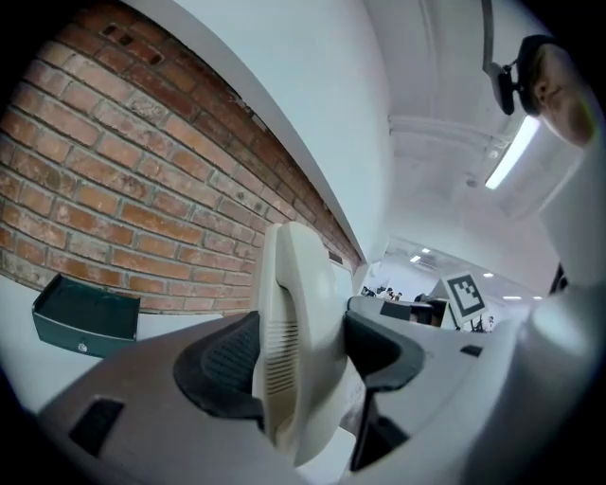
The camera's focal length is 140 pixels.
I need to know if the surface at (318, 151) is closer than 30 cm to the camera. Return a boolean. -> False
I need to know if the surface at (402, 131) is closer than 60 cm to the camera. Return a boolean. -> False
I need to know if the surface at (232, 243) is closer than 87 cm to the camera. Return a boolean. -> True
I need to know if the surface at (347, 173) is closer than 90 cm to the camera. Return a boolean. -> True
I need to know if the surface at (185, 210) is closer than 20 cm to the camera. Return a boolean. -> False
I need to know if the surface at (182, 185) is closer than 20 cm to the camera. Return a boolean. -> False
